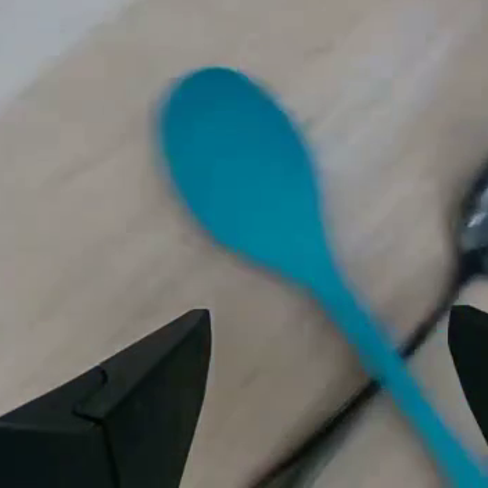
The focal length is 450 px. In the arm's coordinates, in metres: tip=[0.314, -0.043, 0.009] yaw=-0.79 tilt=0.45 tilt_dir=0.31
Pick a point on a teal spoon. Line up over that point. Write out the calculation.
Teal spoon: at (282, 253)
Spot straight below the gripper: (306, 313)
Offset right in the picture ≈ -0.007 m
Offset up in the picture ≈ 0.017 m
Picture right, in the arm's axes = (cos(yaw), sin(yaw)) = (cos(-0.79), sin(-0.79)) = (0.704, -0.710)
Picture up, in the arm's axes = (-sin(yaw), cos(yaw)) = (0.710, 0.704)
Move = offset right * picture right + offset up * picture up = -0.007 * (0.704, -0.710) + 0.017 * (0.710, 0.704) = (0.007, 0.017) m
New position = tip + move = (0.314, -0.043) + (0.007, 0.017) = (0.321, -0.026) m
Length of the move = sqrt(0.007^2 + 0.017^2) = 0.018 m
Lined up already (within 0.02 m)? 0.018 < 0.02, so yes
